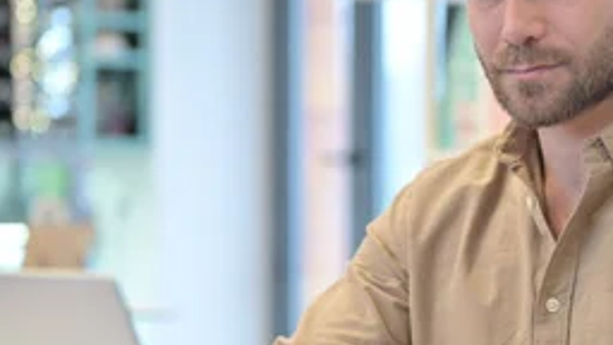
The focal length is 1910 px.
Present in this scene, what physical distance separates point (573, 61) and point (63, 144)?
7.19 m

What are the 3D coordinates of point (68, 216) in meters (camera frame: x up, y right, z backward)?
(-0.19, -1.04, -8.42)

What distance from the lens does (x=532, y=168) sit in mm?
1791

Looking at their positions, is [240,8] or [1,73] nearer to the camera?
[240,8]

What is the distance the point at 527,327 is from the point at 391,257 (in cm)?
21

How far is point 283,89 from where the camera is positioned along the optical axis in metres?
8.37

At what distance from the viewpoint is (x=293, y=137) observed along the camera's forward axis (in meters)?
8.31

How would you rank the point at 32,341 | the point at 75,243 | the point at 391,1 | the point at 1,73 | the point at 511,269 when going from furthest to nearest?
1. the point at 1,73
2. the point at 391,1
3. the point at 75,243
4. the point at 511,269
5. the point at 32,341

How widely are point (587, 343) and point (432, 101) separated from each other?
8.35 ft

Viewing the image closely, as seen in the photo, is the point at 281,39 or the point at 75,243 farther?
the point at 281,39

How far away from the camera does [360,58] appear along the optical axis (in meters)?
7.61

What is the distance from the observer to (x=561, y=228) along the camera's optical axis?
68.9 inches

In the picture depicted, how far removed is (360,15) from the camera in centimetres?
762

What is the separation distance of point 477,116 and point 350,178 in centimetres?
333

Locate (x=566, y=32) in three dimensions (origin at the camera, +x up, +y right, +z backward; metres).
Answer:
(0.12, 0.22, -1.64)

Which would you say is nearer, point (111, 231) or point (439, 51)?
point (439, 51)

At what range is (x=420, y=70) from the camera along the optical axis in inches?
288

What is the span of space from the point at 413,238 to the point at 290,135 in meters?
6.49

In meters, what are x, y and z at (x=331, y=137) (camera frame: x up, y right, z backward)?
(0.14, 0.10, -7.95)

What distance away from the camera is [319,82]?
26.7 ft

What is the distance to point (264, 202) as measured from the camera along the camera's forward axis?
842 centimetres

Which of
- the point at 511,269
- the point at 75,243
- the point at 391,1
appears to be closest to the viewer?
the point at 511,269

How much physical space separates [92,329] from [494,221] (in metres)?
0.66
